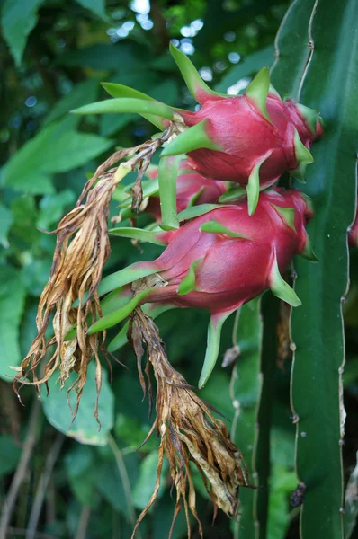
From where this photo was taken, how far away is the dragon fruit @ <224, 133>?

0.561 meters

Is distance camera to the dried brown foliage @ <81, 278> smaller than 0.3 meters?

no

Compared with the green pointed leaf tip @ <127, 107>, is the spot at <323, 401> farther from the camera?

yes

